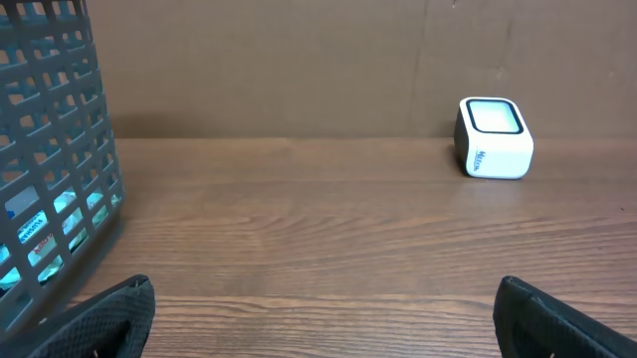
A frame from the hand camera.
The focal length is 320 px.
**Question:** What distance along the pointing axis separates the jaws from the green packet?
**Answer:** 13.8 cm

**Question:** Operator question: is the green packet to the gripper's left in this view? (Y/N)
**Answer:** Y

